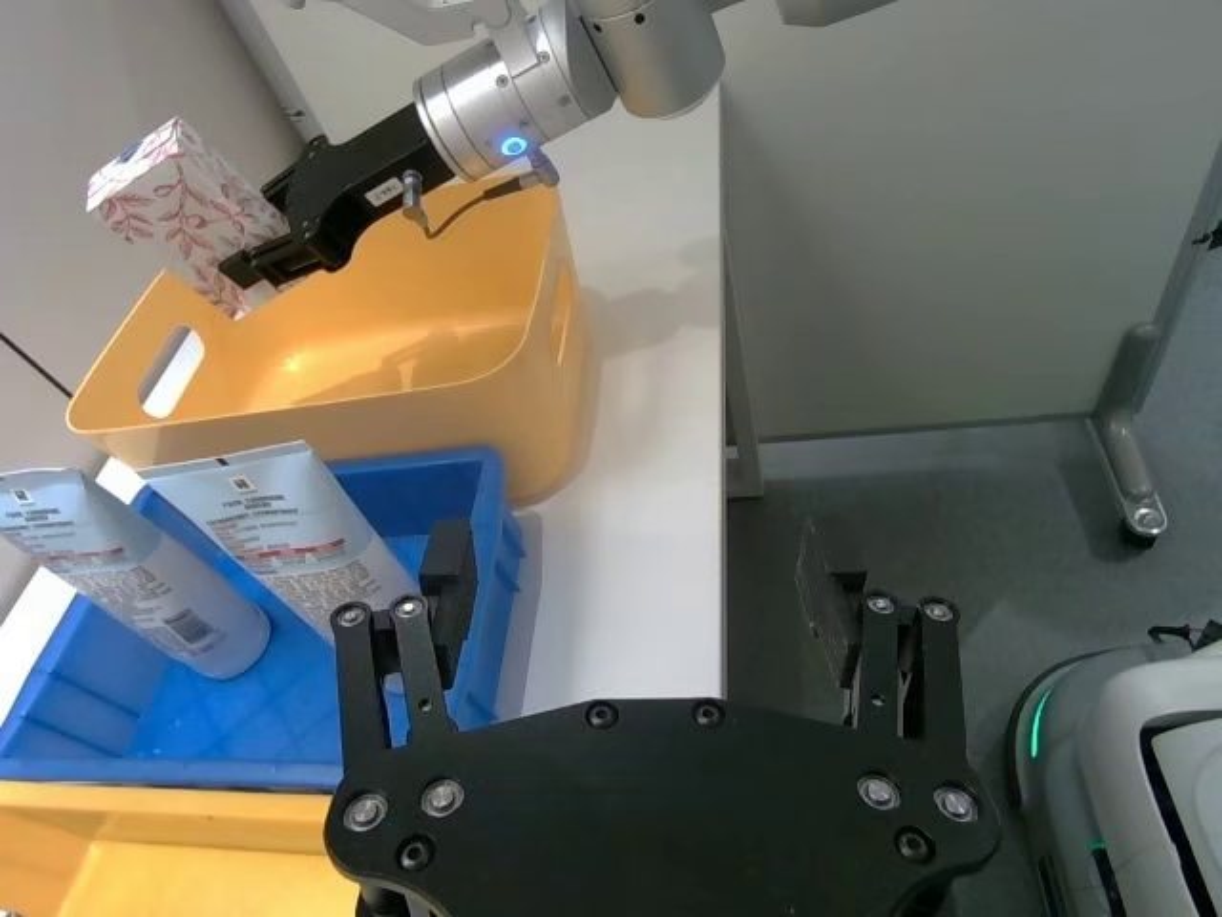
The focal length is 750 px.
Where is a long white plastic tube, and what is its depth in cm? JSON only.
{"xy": [115, 572], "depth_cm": 38.4}
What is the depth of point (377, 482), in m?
0.492
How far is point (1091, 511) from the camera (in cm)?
127.4
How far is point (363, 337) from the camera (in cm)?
68.3
